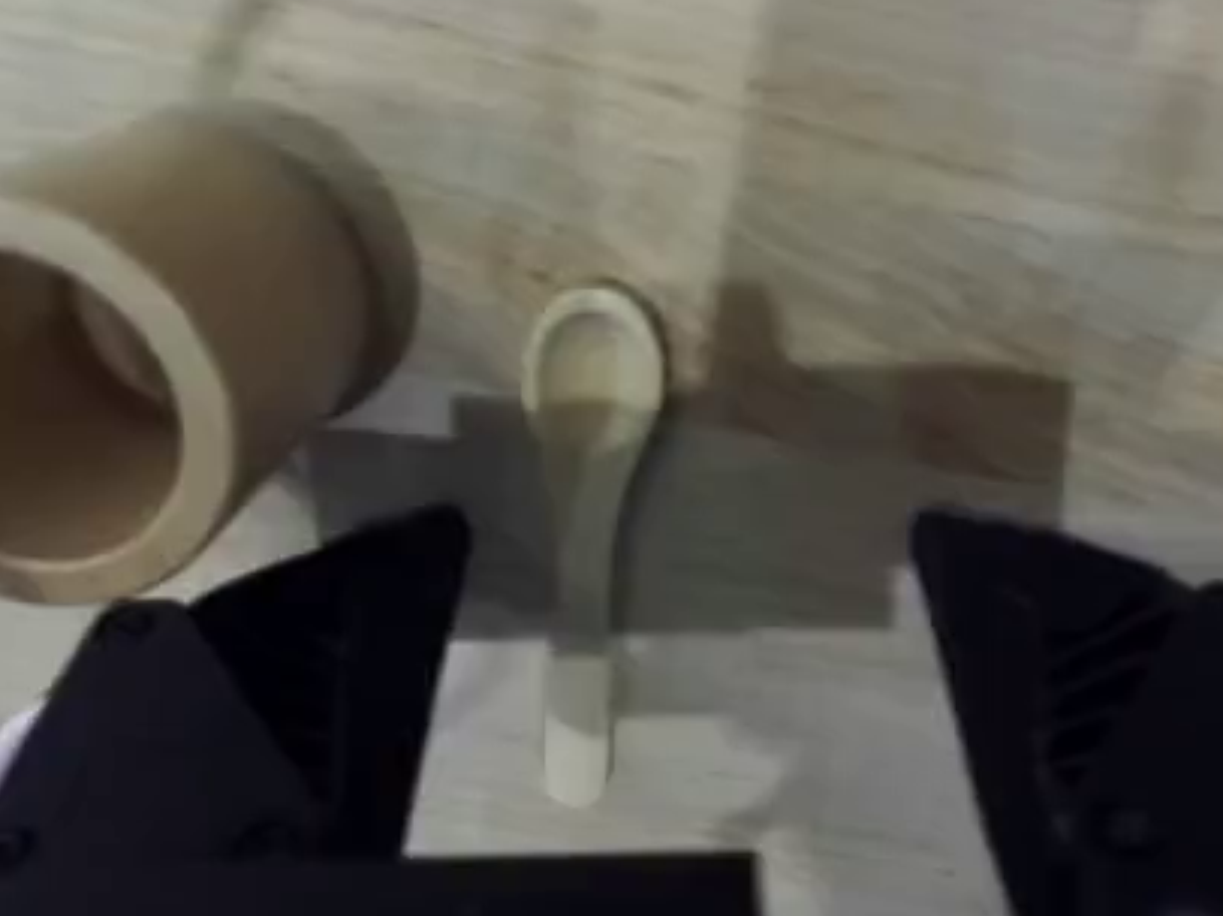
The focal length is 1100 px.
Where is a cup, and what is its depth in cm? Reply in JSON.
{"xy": [61, 351], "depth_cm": 17.9}
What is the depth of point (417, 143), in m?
0.182
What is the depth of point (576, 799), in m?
0.230
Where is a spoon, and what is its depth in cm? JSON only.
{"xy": [585, 486], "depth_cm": 20.4}
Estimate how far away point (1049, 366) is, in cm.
19.4
